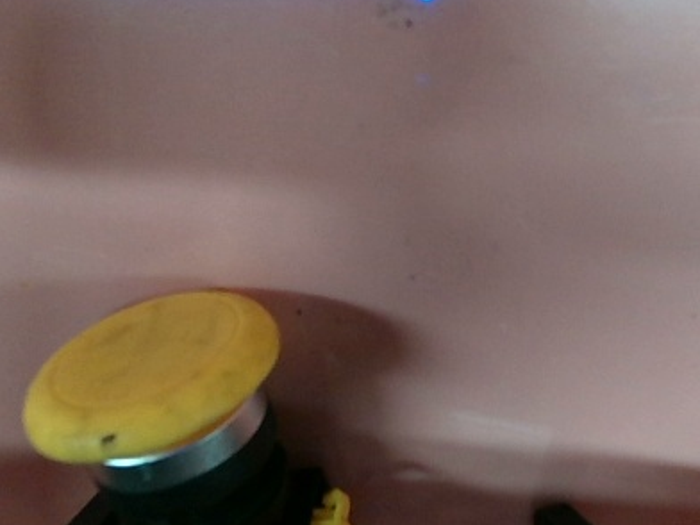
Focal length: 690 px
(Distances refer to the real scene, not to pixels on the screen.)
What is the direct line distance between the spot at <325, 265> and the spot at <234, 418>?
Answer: The distance is about 3.0 centimetres.
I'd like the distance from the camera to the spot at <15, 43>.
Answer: It's about 11.3 centimetres away.
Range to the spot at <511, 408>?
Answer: 12.5 centimetres.
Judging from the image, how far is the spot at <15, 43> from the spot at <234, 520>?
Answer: It's about 8.3 centimetres.
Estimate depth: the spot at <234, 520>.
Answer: I'd say 10.9 centimetres.
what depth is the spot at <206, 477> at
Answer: Looks like 10.3 centimetres.
